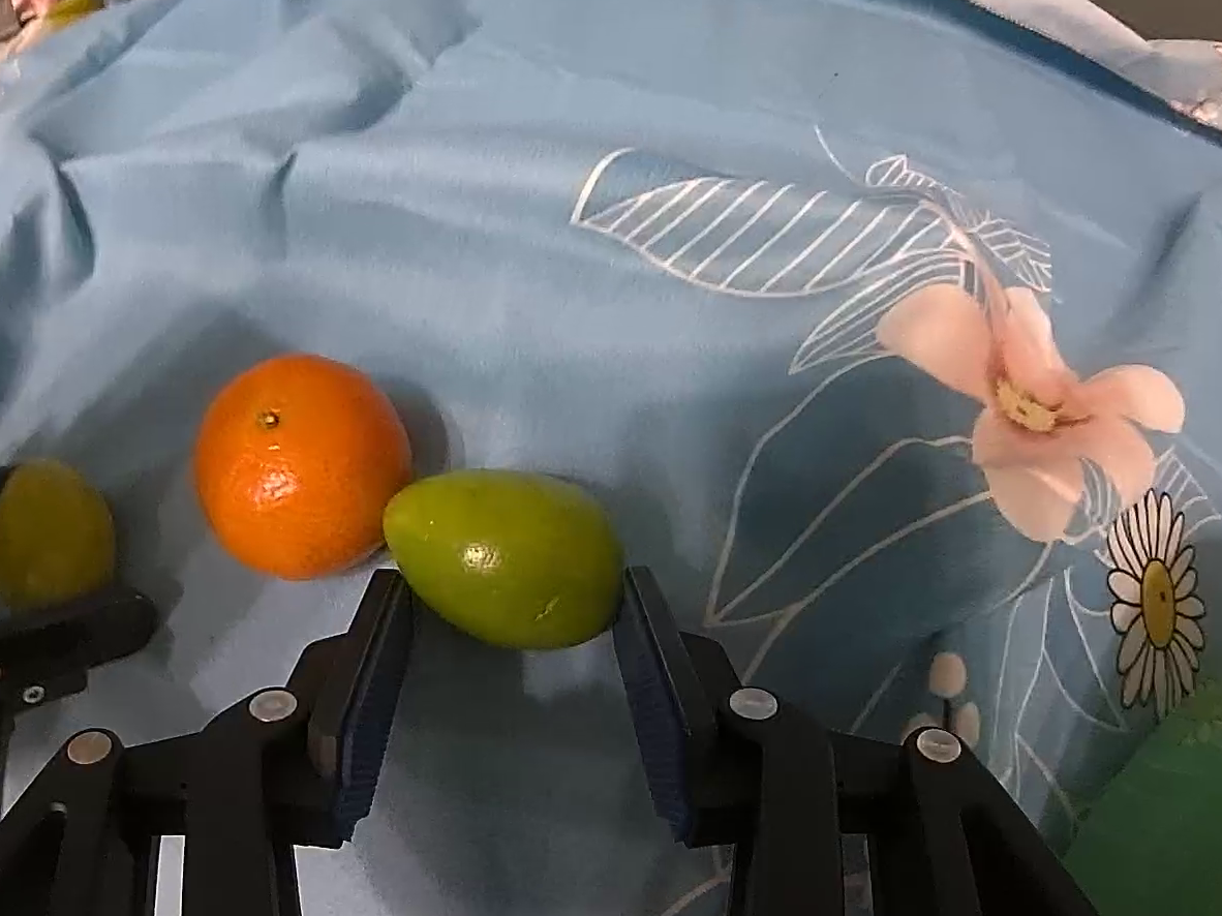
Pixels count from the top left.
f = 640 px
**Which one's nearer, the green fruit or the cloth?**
the green fruit

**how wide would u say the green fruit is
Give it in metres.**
0.042 metres

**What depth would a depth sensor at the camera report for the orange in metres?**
0.109 metres

